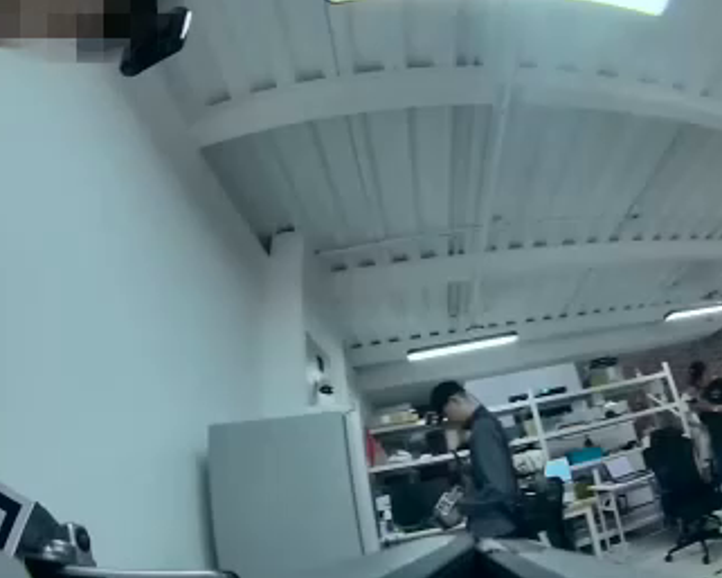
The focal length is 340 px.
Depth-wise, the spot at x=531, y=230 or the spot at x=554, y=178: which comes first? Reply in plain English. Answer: In this photo, of the spot at x=531, y=230 and the spot at x=554, y=178, the one closer to the camera is the spot at x=554, y=178.
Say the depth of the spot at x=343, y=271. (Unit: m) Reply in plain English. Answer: The distance from the camera to the spot at x=343, y=271 is 2.96 m.
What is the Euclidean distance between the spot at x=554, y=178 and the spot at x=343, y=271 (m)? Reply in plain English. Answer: Straight-line distance, the spot at x=554, y=178 to the spot at x=343, y=271: 1.79 m.
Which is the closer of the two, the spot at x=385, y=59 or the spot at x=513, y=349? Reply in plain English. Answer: Of the spot at x=385, y=59 and the spot at x=513, y=349, the lower depth value goes to the spot at x=385, y=59.
